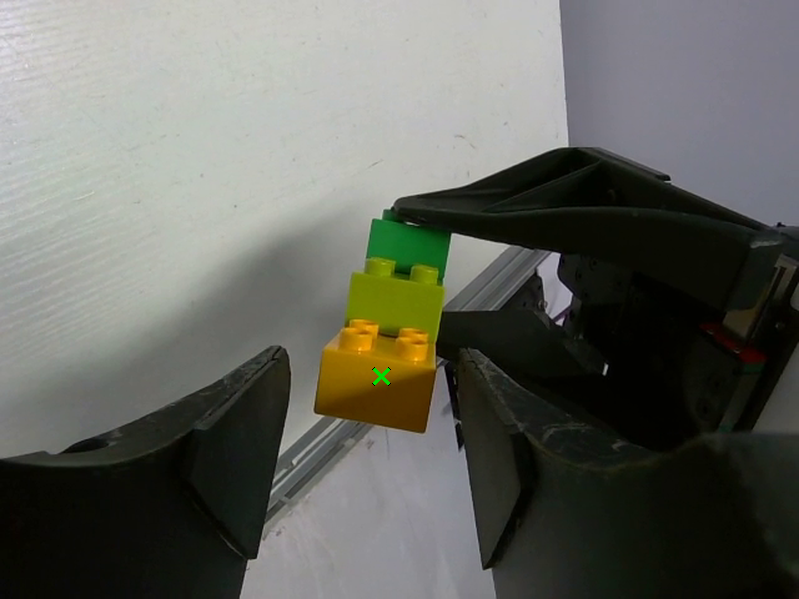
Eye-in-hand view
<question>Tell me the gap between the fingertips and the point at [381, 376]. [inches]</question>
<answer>0.7 inches</answer>
